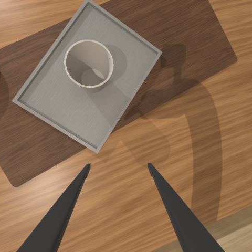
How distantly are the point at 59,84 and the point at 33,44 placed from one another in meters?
0.101

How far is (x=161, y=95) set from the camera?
34.3cm

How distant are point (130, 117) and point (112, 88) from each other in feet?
0.258

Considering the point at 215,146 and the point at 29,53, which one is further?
the point at 215,146

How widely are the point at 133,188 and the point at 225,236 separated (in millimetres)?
314

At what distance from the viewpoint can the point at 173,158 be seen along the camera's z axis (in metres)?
0.349

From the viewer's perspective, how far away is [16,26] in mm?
296

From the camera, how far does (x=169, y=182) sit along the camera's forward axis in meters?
0.347

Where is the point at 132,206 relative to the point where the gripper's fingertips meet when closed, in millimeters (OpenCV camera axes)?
(23, 139, 160)

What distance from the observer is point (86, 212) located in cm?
31.4

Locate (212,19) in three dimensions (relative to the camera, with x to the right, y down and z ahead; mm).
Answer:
(220, -273, 369)

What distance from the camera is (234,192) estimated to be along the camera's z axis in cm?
37.4

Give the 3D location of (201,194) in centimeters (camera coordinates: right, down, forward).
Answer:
(18.7, 17.2, 35.9)

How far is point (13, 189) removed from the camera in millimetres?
290

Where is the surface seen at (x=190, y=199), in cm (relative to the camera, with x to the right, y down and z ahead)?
(15.9, 18.2, 35.5)

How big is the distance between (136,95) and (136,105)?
2.2cm

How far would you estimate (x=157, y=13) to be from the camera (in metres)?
0.345

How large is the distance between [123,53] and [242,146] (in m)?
0.386

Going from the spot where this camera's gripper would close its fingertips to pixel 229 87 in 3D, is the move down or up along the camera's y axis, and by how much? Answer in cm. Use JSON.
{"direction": "up", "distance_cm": 14.9}

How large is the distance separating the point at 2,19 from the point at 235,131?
60.2cm

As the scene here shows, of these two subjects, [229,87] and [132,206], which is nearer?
[132,206]

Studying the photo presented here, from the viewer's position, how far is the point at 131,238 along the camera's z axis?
1.080 feet

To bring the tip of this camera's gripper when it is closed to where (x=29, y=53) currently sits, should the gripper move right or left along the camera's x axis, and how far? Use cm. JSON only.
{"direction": "left", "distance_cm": 19.9}

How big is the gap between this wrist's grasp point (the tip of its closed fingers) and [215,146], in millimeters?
307
